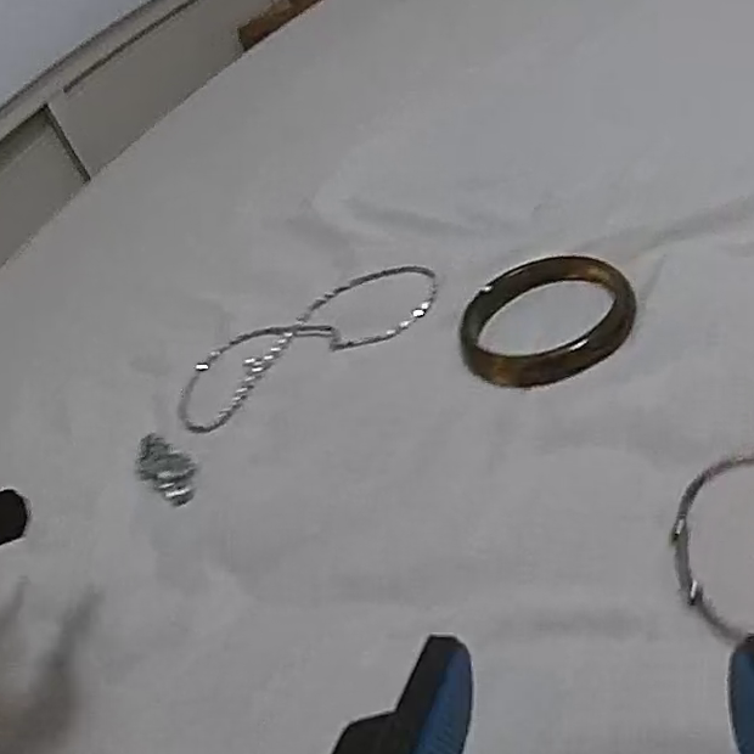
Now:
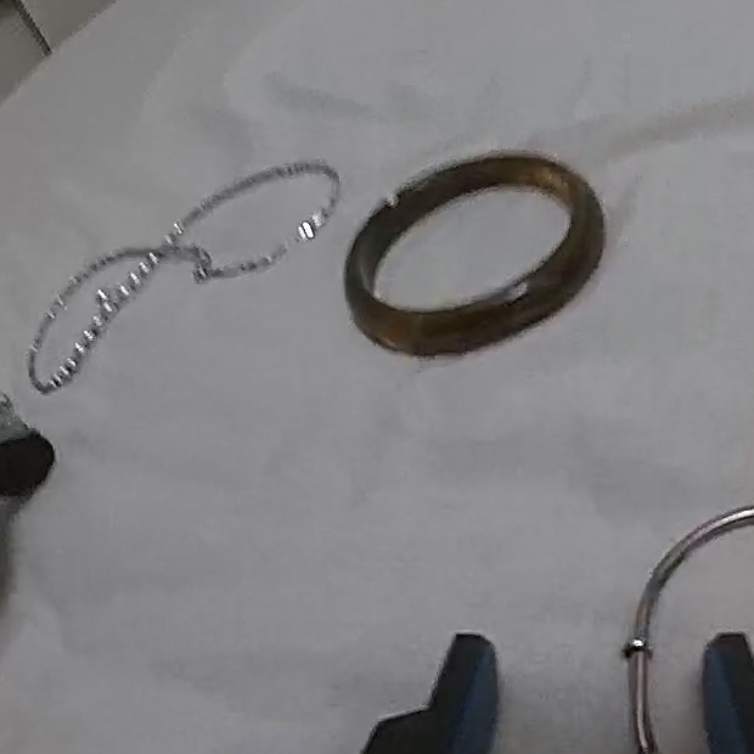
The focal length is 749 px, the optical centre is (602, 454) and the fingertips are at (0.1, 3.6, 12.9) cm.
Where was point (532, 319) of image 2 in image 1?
[595, 359]
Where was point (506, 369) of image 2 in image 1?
[580, 388]
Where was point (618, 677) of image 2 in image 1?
[668, 550]
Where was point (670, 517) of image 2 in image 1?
[695, 462]
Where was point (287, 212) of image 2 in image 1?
[398, 301]
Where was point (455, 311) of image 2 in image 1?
[543, 356]
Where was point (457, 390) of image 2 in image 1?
[548, 403]
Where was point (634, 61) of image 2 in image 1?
[649, 184]
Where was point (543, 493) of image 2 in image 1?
[610, 455]
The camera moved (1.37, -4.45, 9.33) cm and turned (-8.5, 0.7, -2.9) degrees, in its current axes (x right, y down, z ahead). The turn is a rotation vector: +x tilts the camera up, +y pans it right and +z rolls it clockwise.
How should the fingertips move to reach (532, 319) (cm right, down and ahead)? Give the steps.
Same point in image 1: (595, 359)
Lens distortion: small
Without the rotation = (595, 359) rotated by (8.5, -0.7, 2.9) degrees = (593, 243)
Disparity in y = 243 - 319 = -76 px
Pixels from centre = 243 - 454 = -211 px
Depth = (focal length · move down - pixels from centre · move ahead) / disparity = (749 · (-4.45) - (-211) · 9.33) / (-76) = (-3333.05 - (-1968.63)) / (-76) = -1364.42 / (-76) = 18.0 cm
Right of the camera = (x - centre x) · depth / focal length = (532 - 602) · 18.0 / 749 = -1.7 cm
Down from the camera = (y - centre y) · depth / focal length = (319 - 454) · 18.0 / 749 = -3.2 cm
Offset = (right, down, depth) - fingertips = (-1.7, -3.2, 18.0) - (0.1, 3.6, 12.9) = (-1.8, -6.8, 5.1) cm
Is that point where the fingertips would close? no
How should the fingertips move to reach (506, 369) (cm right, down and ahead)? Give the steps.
Same point in image 1: (580, 388)
Lens distortion: small
Without the rotation = (580, 388) rotated by (8.5, -0.7, 2.9) degrees = (576, 272)
Disparity in y = 272 - 369 = -97 px
Pixels from centre = 272 - 454 = -182 px
Depth = (focal length · move down - pixels from centre · move ahead) / disparity = (749 · (-4.45) - (-182) · 9.33) / (-97) = (-3333.05 - (-1698.06)) / (-97) = -1634.99 / (-97) = 16.9 cm
Right of the camera = (x - centre x) · depth / focal length = (506 - 602) · 16.9 / 749 = -2.2 cm
Down from the camera = (y - centre y) · depth / focal length = (369 - 454) · 16.9 / 749 = -1.9 cm
Offset = (right, down, depth) - fingertips = (-2.2, -1.9, 16.9) - (0.1, 3.6, 12.9) = (-2.3, -5.5, 4.0) cm
Is that point where the fingertips would close? no
